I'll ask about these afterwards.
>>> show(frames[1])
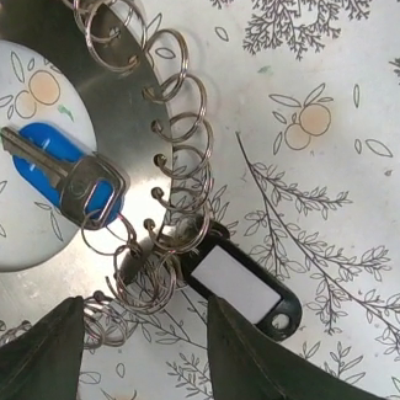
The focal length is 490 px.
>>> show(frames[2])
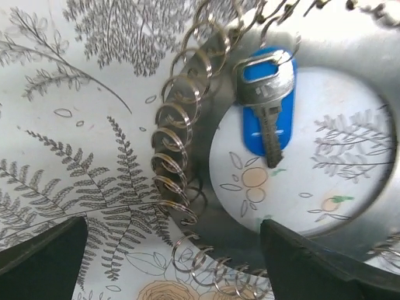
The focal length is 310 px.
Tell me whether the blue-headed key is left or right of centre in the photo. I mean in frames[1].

left

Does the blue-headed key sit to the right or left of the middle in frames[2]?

right

